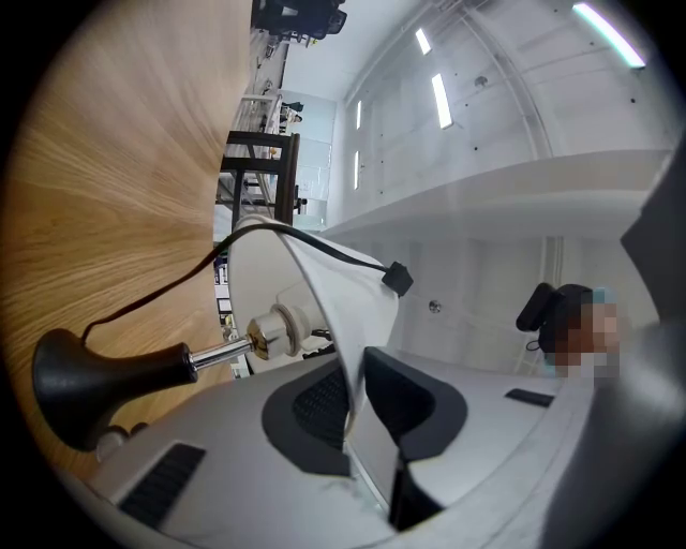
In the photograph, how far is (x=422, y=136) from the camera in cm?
290.1

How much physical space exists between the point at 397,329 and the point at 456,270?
2.202 metres

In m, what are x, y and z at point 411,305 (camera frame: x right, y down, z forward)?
(1.501, 0.741, 3.601)

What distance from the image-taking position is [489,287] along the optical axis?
200.1 centimetres

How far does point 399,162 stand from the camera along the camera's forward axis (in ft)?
12.183

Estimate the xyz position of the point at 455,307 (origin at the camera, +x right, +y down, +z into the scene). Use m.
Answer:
(1.949, 0.610, 2.574)

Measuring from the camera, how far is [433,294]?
9.927ft

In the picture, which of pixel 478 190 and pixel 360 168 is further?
pixel 360 168

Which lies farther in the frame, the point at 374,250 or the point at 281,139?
the point at 374,250

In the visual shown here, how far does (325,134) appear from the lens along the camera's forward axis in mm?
5149

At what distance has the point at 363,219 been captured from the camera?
8.666 feet

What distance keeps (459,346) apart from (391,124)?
5940 mm

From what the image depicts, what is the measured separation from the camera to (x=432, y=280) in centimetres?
304.1

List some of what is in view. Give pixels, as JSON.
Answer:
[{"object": "thin shade wall", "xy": [321, 284]}]

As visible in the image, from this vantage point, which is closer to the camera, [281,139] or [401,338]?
[281,139]

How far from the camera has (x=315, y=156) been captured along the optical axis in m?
5.254

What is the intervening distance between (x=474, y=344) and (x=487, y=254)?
1501 millimetres

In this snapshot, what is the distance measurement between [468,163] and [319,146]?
529.2 cm
